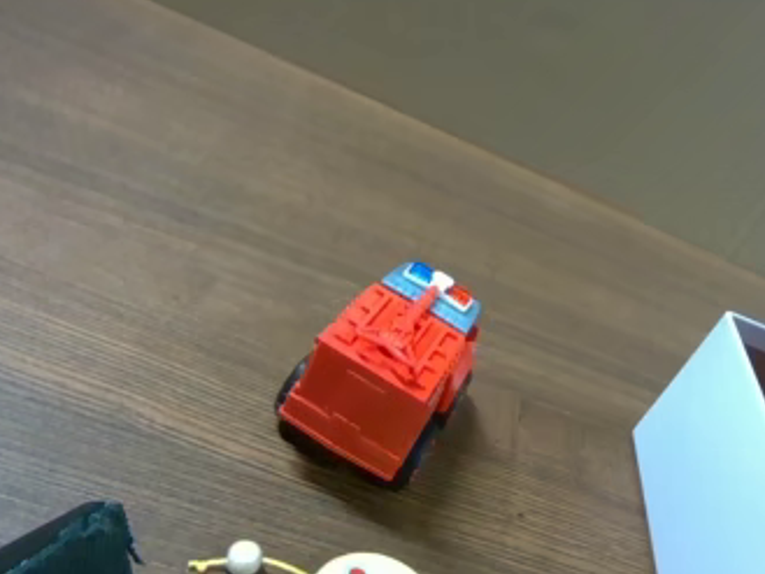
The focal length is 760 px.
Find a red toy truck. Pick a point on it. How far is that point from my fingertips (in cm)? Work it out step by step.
Where the fingertips would meet: at (489, 540), depth ≈ 9.5 cm
Red toy truck: at (373, 389), depth ≈ 27.0 cm
Forward = object depth − fingertip depth = 27.0 − 9.5 = 17.5 cm
Right of the fingertips ≈ -4.3 cm
Down from the fingertips ≈ 0.7 cm
Total distance = √(forward² + right² + down²) = √(17.5² + (-4.3)² + 0.7²) = 18.0 cm
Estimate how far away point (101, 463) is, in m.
0.27
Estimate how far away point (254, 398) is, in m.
0.32
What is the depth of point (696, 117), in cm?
59.8
